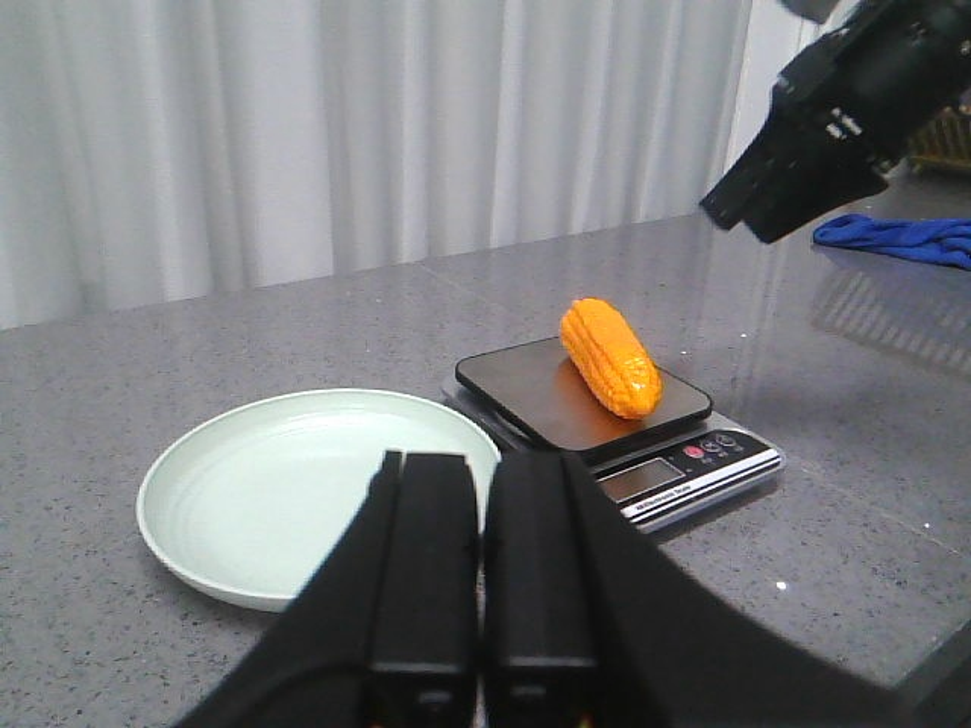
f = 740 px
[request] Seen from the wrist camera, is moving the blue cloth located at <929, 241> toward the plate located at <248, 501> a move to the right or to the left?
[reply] Left
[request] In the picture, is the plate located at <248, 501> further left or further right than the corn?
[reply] Left
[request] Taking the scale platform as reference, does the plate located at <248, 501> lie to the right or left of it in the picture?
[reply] Left
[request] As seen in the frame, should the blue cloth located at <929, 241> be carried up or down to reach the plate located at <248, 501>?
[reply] Down
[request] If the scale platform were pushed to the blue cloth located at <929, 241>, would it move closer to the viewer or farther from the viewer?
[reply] Farther
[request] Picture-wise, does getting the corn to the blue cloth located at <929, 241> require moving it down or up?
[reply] Up
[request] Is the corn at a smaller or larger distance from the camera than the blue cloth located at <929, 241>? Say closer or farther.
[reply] Closer
